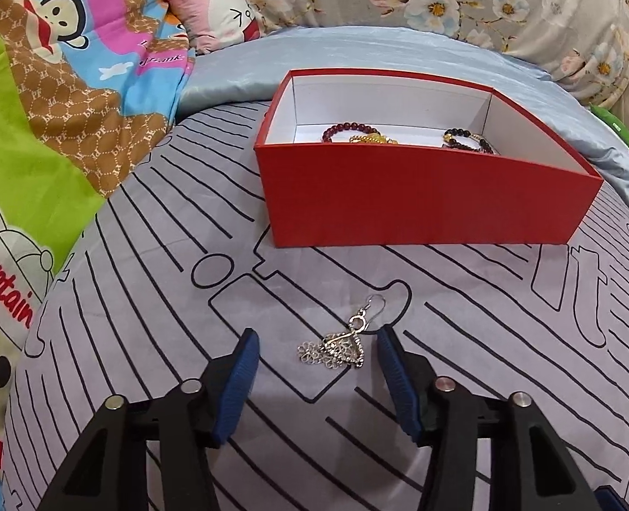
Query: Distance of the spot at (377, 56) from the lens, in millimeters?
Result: Looks like 421 millimeters.
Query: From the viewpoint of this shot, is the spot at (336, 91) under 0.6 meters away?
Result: Yes.
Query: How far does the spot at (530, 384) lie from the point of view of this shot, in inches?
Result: Estimated at 3.8 inches.
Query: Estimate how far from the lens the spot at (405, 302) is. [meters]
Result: Somewhere near 0.133 meters.
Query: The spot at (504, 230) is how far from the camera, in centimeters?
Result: 14.4 centimeters.
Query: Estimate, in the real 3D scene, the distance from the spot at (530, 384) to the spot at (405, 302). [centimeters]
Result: About 8.4 centimeters, straight-line.
